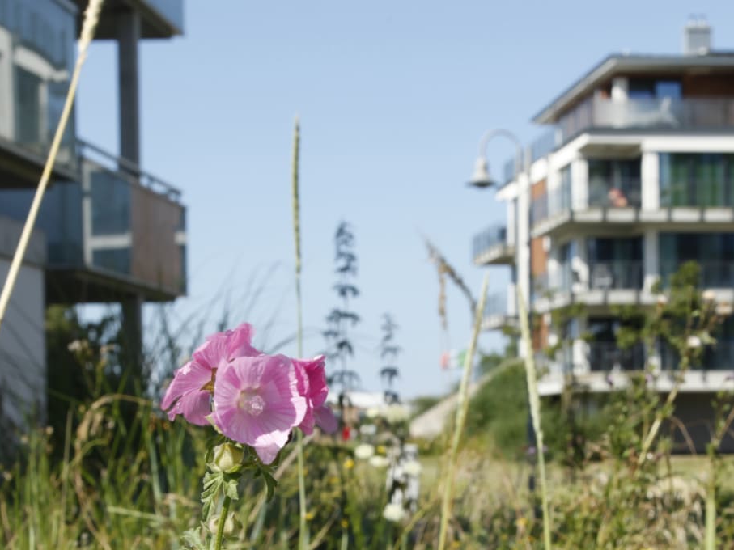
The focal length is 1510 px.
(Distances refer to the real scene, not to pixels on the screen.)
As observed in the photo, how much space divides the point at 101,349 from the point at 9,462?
486mm

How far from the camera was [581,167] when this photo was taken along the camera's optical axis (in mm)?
36671

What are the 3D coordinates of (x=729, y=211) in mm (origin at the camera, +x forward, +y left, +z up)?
(35419, -8618, 1511)

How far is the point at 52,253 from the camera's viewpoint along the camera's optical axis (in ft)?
45.0

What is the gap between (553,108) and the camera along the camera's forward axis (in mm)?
42615

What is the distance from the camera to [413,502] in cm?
419

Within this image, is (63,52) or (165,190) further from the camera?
(165,190)

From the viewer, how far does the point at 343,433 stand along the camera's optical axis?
14.9 feet

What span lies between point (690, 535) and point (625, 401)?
586 millimetres

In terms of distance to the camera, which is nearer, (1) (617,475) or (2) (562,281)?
(1) (617,475)

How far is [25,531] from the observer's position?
124 inches

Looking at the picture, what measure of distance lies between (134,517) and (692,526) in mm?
1447

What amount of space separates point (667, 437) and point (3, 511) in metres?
1.73

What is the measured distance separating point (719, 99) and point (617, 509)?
113 feet

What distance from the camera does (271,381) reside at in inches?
37.8

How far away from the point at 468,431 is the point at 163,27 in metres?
13.4

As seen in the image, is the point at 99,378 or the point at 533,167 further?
the point at 533,167

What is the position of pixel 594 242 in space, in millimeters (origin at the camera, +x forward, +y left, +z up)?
(37150, -5643, 814)

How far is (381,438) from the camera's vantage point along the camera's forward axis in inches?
196

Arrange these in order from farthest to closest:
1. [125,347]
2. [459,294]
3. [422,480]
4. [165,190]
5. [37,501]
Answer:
[165,190] → [422,480] → [125,347] → [37,501] → [459,294]

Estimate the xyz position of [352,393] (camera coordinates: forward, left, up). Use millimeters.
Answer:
(5230, 49, -411)

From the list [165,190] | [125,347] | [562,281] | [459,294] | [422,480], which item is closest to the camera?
[459,294]

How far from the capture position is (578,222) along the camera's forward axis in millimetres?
36023
